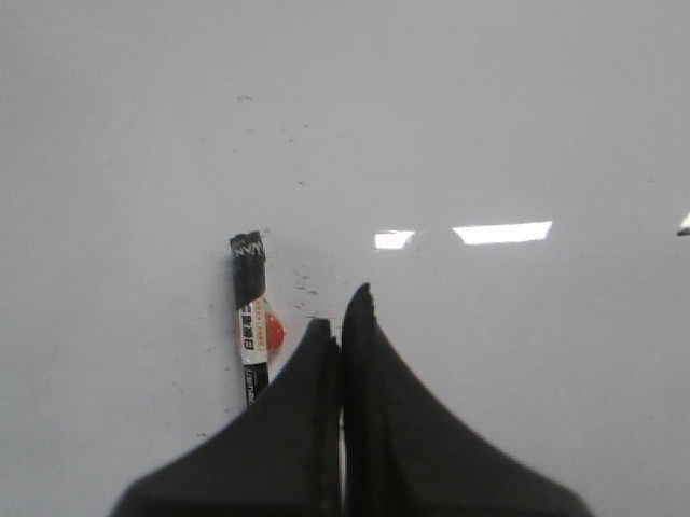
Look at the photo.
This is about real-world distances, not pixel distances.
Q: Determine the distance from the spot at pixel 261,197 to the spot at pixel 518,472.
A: 30.1 cm
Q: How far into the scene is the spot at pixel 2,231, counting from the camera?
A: 34.9 cm
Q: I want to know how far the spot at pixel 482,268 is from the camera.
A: 35.0 cm
